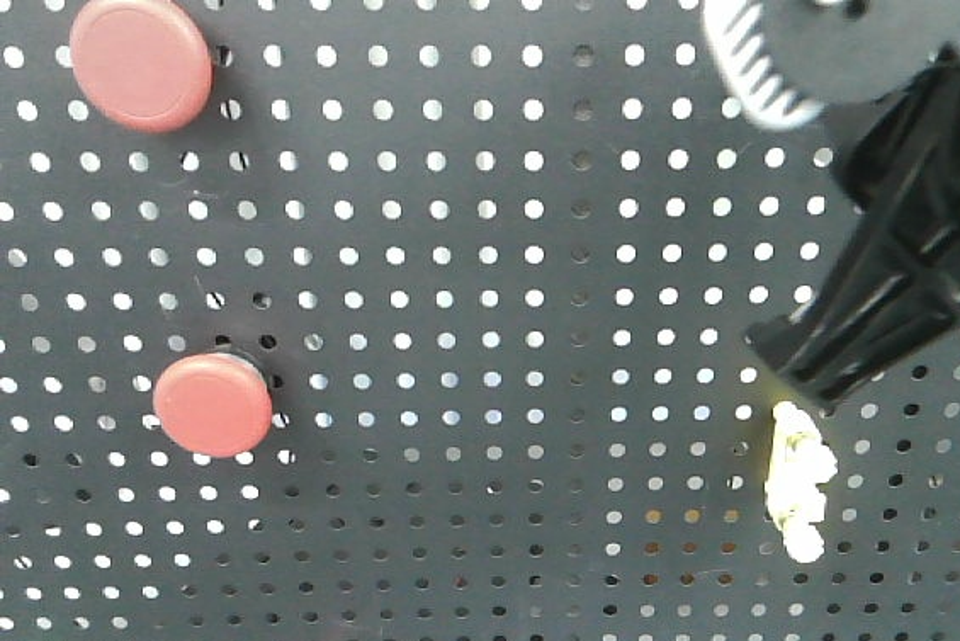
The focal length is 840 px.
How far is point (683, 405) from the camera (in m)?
0.314
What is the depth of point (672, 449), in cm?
32.2
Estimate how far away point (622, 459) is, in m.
0.325
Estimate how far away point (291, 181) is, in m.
0.274
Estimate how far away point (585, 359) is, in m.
0.306
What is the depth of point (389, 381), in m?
0.306
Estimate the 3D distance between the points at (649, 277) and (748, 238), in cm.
3.6
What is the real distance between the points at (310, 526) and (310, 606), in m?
0.041
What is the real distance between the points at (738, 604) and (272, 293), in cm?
22.6
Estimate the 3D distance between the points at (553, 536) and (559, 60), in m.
0.179
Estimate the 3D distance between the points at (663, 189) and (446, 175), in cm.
7.2
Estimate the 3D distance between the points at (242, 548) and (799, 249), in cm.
24.3
